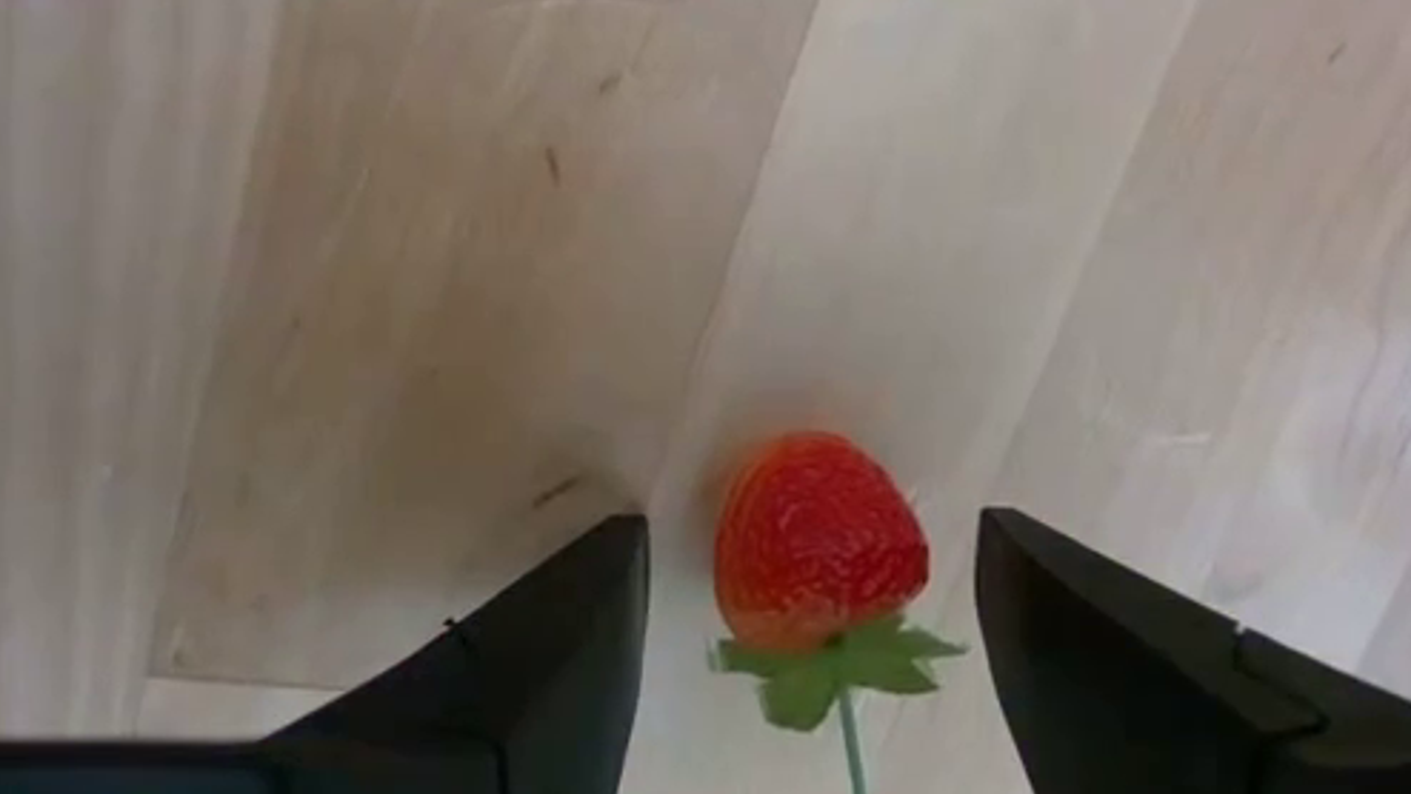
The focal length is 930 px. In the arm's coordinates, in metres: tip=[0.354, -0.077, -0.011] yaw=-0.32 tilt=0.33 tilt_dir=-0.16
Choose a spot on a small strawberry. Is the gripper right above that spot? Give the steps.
Small strawberry: pixel (818, 546)
Going straight down, the gripper lands at: (807, 548)
Offset right in the image ≈ -0.004 m
Offset up in the image ≈ 0.007 m
Image right, in the arm's axes = (cos(yaw), sin(yaw)) = (cos(-0.32), sin(-0.32)) = (0.949, -0.315)
Image up, in the arm's axes = (-sin(yaw), cos(yaw)) = (0.315, 0.949)
Move = offset right × image right + offset up × image up = -0.004 × (0.949, -0.315) + 0.007 × (0.315, 0.949) = (-0.002, 0.008) m
Goal = tip + move = (0.354, -0.077) + (-0.002, 0.008) = (0.352, -0.069) m
Distance to move = √((-0.002)² + 0.008²) = 0.008 m
Lined up (within 0.02 m)? 0.008 < 0.02, so yes
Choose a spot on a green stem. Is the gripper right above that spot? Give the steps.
Green stem: pixel (849, 729)
Going straight down, the gripper lands at: (807, 548)
Offset right in the image ≈ 0.005 m
Offset up in the image ≈ -0.026 m
Image right, in the arm's axes = (cos(yaw), sin(yaw)) = (cos(-0.32), sin(-0.32)) = (0.949, -0.315)
Image up, in the arm's axes = (-sin(yaw), cos(yaw)) = (0.315, 0.949)
Move = offset right × image right + offset up × image up = 0.005 × (0.949, -0.315) + (-0.026) × (0.315, 0.949) = (-0.003, -0.026) m
Goal = tip + move = (0.354, -0.077) + (-0.003, -0.026) = (0.351, -0.103) m
Distance to move = √((-0.003)² + (-0.026)²) = 0.026 m
Lined up (within 0.02 m)? 0.026 ≥ 0.02, so no
